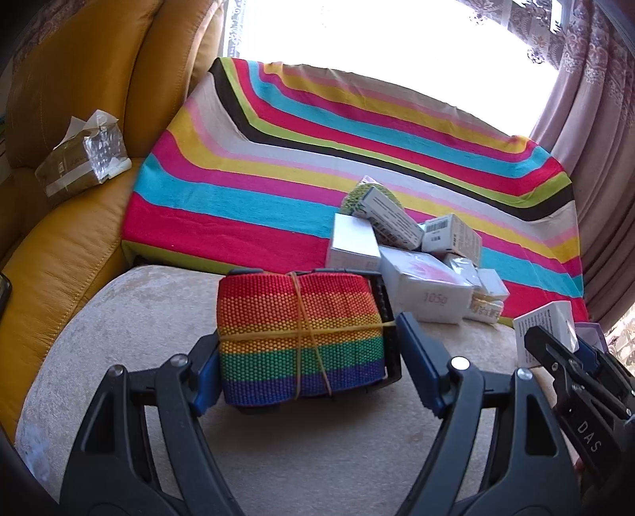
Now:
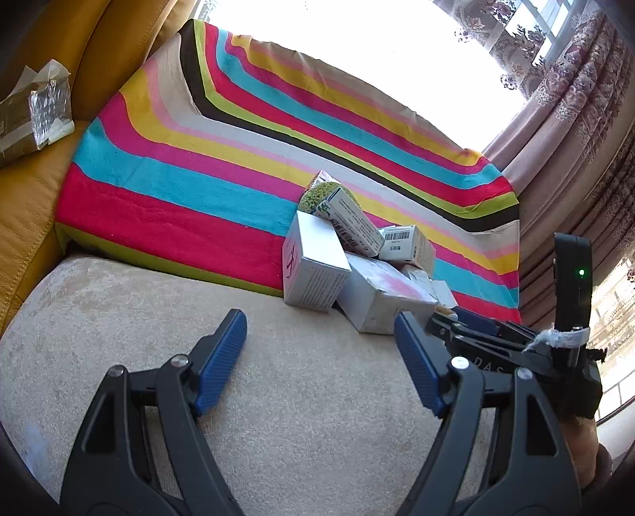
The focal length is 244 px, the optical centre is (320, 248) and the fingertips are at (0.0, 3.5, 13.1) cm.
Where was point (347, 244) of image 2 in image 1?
[387, 239]
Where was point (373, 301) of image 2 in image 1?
[398, 285]
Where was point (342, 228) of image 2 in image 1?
[380, 224]
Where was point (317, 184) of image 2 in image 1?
[356, 188]
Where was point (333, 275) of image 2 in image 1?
[363, 263]
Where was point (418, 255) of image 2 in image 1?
[459, 242]
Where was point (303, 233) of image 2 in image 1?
[336, 230]
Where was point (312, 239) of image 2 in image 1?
[345, 234]
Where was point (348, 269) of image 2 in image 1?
[377, 257]
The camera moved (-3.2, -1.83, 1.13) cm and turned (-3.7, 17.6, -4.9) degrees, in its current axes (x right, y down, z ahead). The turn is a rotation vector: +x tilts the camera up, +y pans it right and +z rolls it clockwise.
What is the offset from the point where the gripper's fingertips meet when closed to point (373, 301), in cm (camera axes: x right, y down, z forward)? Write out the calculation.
Match in image 1: (398, 285)
Lens distortion: small
Without the rotation = (398, 285) rotated by (3.7, -17.6, 4.9) degrees = (318, 271)
Shift in x = 318 - 373 = -55 px
Pixels from centre = 318 - 320 = -2 px
Depth = (focal length · move right - pixels from centre · move ahead) / shift = (244 · (-3.2) - (-2) · 1.13) / (-55) = (-780.8 - (-2.26)) / (-55) = -778.54 / (-55) = 14.2 cm
Right of the camera ≈ 3.2 cm
Down from the camera ≈ 3.2 cm
From the fingertips = (right, down, depth) - fingertips = (3.2, 3.2, 14.2) - (0.0, 3.5, 13.1) = (3.2, -0.3, 1.1) cm
If I closed now, would that point be between the fingertips? maybe
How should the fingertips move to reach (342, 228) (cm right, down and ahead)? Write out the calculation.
Match in image 1: (380, 224)
Lens distortion: small
Without the rotation = (380, 224) rotated by (3.7, -17.6, 4.9) degrees = (307, 211)
Shift in x = 307 - 342 = -35 px
Pixels from centre = 307 - 320 = -13 px
Depth = (focal length · move right - pixels from centre · move ahead) / shift = (244 · (-3.2) - (-13) · 1.13) / (-35) = (-780.8 - (-14.69)) / (-35) = -766.11 / (-35) = 21.9 cm
Right of the camera = (x - centre x) · depth / focal length = (342 - 320) · 21.9 / 244 = 2.0 cm
Down from the camera = (y - centre y) · depth / focal length = (228 - 248) · 21.9 / 244 = -1.8 cm
From the fingertips = (right, down, depth) - fingertips = (2.0, -1.8, 21.9) - (0.0, 3.5, 13.1) = (2.0, -5.3, 8.8) cm
If I closed now, would that point be between the fingertips? no
